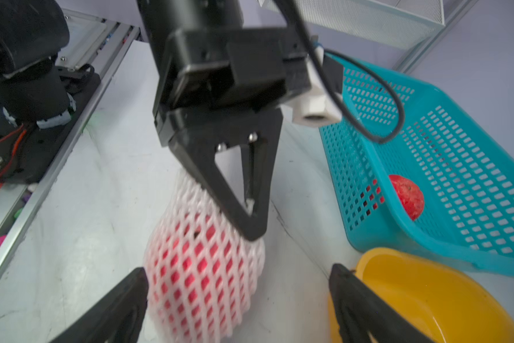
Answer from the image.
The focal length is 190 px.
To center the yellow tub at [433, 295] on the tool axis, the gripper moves 9 in to the right and 5 in down.
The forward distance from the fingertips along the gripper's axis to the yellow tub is 3 in.
